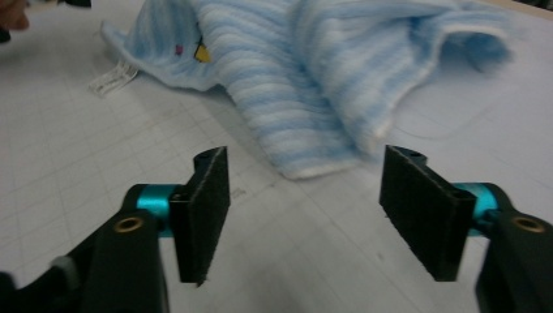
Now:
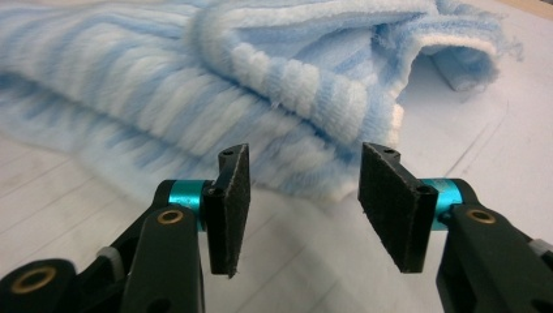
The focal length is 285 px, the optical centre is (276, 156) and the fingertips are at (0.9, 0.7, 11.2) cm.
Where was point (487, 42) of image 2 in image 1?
[499, 29]
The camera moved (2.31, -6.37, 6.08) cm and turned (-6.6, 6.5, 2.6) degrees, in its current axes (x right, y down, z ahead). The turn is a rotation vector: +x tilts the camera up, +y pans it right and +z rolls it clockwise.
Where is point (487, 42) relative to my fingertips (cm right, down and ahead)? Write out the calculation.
In image 1: (499, 29)
Lens distortion: small
With the camera's turn undone = (499, 29) rotated by (6.6, -6.5, -2.6) degrees = (456, -10)
Shift in y = -10 - 42 = -52 px
Pixels from centre = -10 - 156 = -166 px
Depth = (focal length * move down - pixels from centre * move ahead) / shift = (285 * (-6.37) - (-166) * 6.08) / (-52) = (-1815.45 - (-1009.28)) / (-52) = -806.17 / (-52) = 15.5 cm
Right of the camera ≈ 11.6 cm
Down from the camera ≈ -6.3 cm
Offset = (right, down, depth) - fingertips = (11.6, -6.3, 15.5) - (0.9, 0.7, 11.2) = (10.7, -7.0, 4.3) cm
Between the fingers? no
